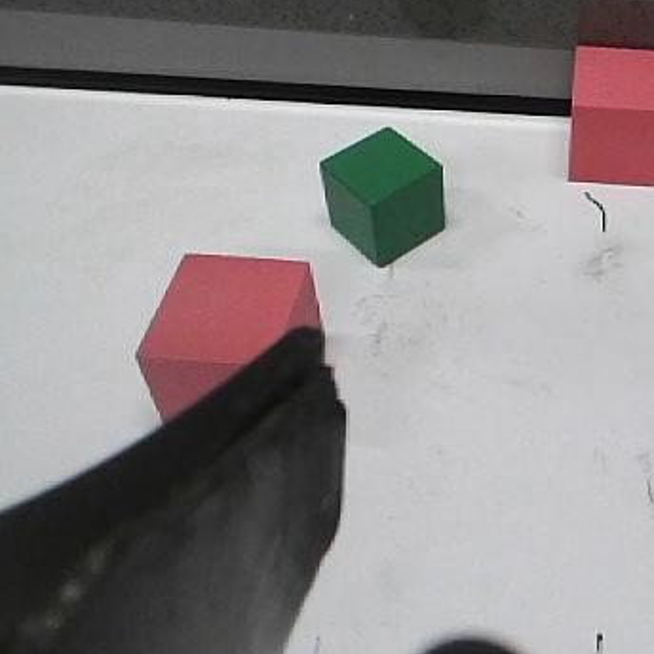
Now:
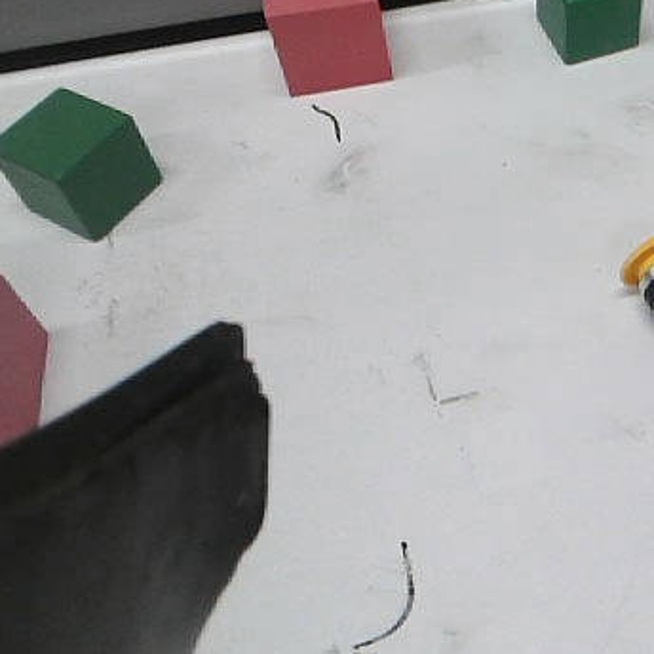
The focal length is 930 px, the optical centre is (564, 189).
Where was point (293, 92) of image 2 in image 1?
[572, 177]
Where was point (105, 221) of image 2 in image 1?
[392, 251]
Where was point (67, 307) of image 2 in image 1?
[344, 318]
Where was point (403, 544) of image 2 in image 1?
[599, 636]
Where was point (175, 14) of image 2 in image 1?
[485, 84]
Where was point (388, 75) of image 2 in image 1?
out of view
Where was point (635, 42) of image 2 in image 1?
out of view
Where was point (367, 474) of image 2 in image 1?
[576, 555]
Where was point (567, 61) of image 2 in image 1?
out of view
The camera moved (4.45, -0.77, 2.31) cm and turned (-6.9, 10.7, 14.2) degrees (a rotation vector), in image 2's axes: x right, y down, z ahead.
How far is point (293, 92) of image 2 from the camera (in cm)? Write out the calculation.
In image 1: (572, 177)
Lens distortion: small
Without the rotation = (572, 177) rotated by (6.9, -10.7, -14.2) degrees = (380, 84)
Disparity in x = 380 - 293 = 87 px
Pixels from centre = 380 - 564 = -184 px
Depth = (focal length · move right - pixels from centre · move ahead) / disparity = (930 · 4.45 - (-184) · 2.31) / 87 = (4138.5 - (-425.04)) / 87 = 4563.54 / 87 = 52.5 cm
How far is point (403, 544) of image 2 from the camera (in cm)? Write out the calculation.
In image 1: (599, 636)
Lens distortion: small
Without the rotation = (599, 636) rotated by (6.9, -10.7, -14.2) degrees = (519, 506)
Disparity in x = 519 - 403 = 116 px
Pixels from centre = 519 - 564 = -45 px
Depth = (focal length · move right - pixels from centre · move ahead) / disparity = (930 · 4.45 - (-45) · 2.31) / 116 = (4138.5 - (-103.95)) / 116 = 4242.45 / 116 = 36.6 cm
